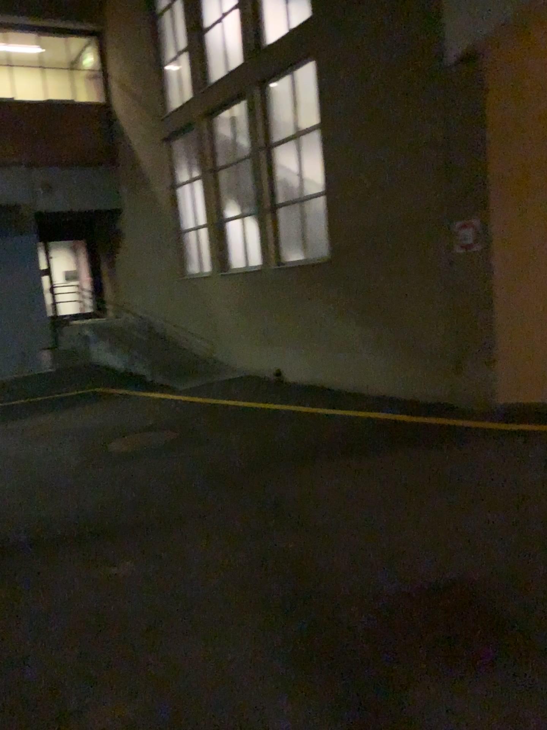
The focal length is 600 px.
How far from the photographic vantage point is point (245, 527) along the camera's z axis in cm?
392

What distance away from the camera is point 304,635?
2635 mm

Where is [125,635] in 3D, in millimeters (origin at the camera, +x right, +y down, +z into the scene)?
(-680, 1289, 2787)

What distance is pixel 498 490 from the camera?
4098 mm

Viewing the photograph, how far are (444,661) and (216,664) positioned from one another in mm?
920

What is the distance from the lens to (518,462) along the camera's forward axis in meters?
4.61

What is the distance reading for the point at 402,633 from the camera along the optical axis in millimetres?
2600

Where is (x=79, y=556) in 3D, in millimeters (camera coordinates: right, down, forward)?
(-1203, 1244, 3766)

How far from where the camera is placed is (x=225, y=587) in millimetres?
3145

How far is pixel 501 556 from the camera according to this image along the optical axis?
321cm

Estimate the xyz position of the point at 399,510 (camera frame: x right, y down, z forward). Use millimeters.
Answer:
(827, 1001, 3934)

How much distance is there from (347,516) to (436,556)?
2.54 ft

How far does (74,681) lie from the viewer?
2.48m

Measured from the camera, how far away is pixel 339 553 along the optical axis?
3.42 m
